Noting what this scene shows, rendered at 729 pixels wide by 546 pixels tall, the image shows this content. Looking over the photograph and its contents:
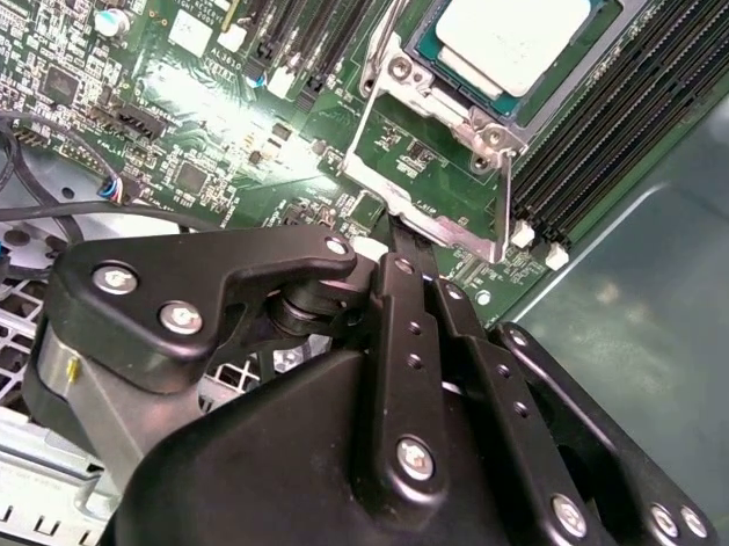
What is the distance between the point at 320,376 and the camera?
0.080 meters

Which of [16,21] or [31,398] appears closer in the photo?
[31,398]

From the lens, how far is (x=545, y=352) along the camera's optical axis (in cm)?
11.9

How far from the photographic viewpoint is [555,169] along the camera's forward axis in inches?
7.57

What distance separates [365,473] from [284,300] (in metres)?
0.055

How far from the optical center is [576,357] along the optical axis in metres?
0.189

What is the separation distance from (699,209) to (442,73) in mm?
108

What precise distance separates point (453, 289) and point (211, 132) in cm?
12.2

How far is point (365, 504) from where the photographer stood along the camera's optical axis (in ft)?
0.198

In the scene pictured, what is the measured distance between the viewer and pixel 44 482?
0.179 metres

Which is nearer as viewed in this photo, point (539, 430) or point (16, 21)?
point (539, 430)

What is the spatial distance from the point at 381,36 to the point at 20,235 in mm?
201

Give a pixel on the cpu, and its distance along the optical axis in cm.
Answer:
(516, 41), 16.2 cm

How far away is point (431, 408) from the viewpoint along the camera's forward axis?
2.92 inches

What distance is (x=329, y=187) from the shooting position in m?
0.200

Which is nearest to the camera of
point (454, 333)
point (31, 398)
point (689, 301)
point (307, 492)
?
point (307, 492)

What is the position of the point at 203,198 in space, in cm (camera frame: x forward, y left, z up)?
(20.3, 7.1, 3.3)

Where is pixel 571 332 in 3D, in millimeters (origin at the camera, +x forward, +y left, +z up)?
(195, -88, -25)
